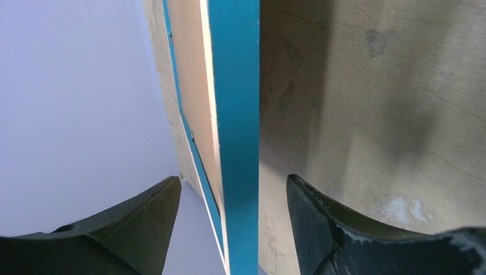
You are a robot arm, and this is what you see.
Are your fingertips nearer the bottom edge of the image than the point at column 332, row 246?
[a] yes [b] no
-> [b] no
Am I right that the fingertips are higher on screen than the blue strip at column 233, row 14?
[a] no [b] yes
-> [a] no
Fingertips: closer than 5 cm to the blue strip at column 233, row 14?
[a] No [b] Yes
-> [a] No
